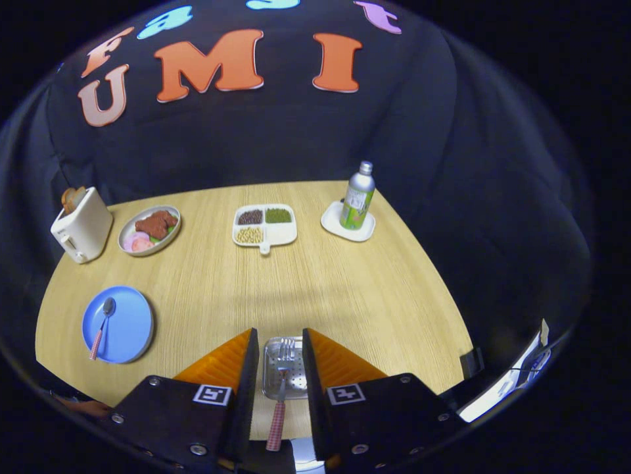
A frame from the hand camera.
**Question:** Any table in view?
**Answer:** Yes.

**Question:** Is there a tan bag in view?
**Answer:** No.

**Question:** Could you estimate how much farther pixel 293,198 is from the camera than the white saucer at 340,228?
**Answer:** 95 millimetres.

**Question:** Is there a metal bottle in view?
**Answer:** Yes.

